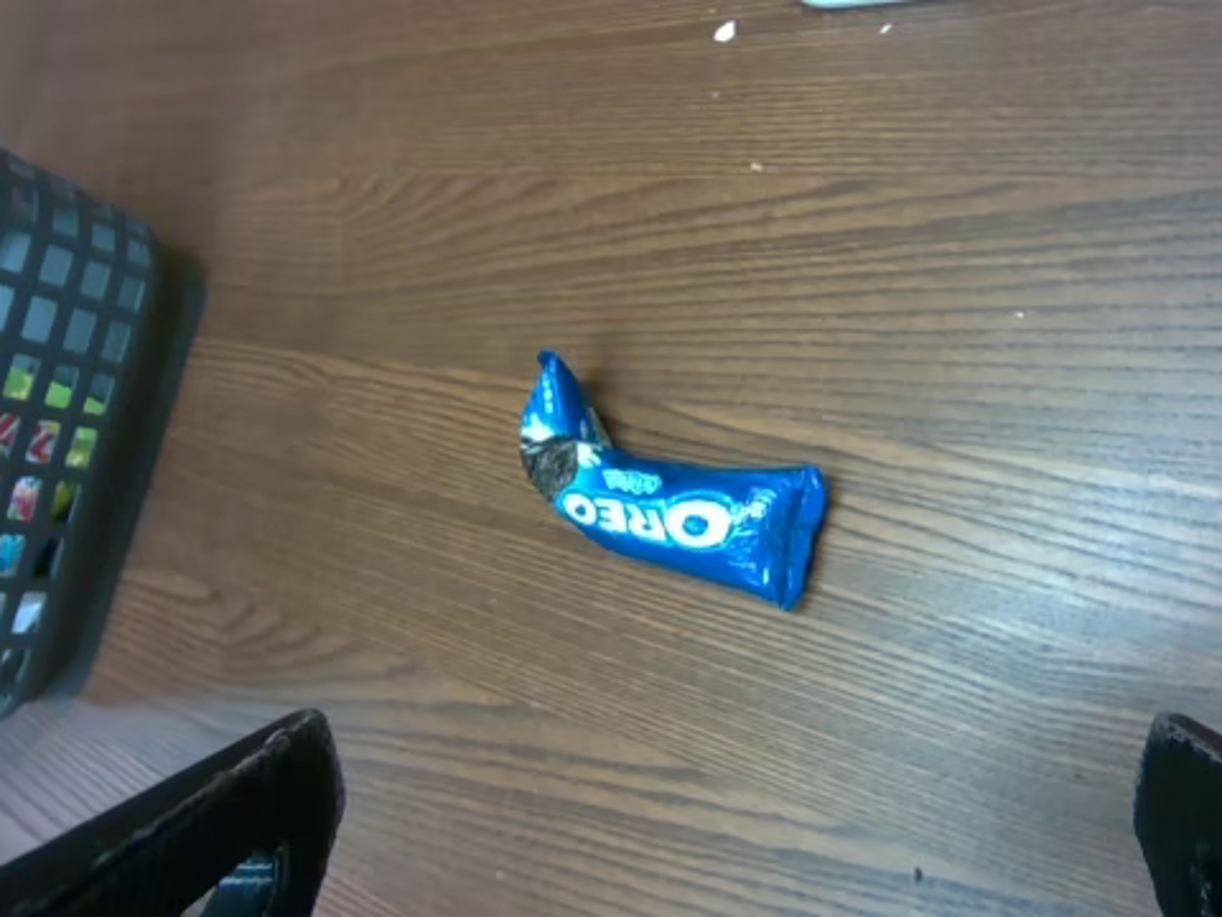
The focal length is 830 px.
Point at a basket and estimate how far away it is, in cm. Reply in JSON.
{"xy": [64, 301], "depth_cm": 50.4}
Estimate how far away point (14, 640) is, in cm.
51.6
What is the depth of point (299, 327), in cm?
54.6
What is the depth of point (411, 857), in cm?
42.8
